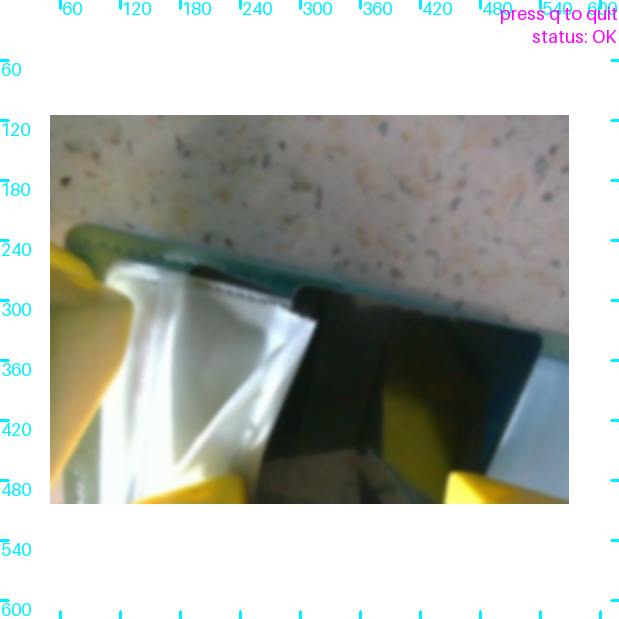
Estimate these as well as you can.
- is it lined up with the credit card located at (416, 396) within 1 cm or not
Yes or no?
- no
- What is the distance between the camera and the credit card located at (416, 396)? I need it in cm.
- around 8.4 cm
